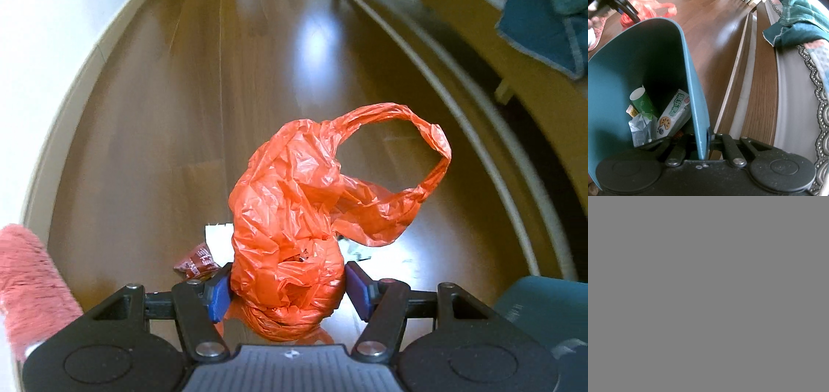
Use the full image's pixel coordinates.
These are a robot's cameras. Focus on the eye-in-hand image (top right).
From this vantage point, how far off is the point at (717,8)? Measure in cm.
It's roughly 68 cm from the lens.

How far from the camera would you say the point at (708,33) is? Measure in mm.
Depth: 552 mm.

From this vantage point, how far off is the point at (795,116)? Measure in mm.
Estimated at 176 mm.

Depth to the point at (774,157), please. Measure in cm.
Somewhere near 5 cm.

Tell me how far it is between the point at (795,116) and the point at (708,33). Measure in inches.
Around 23 in.

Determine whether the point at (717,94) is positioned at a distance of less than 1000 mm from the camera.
Yep.

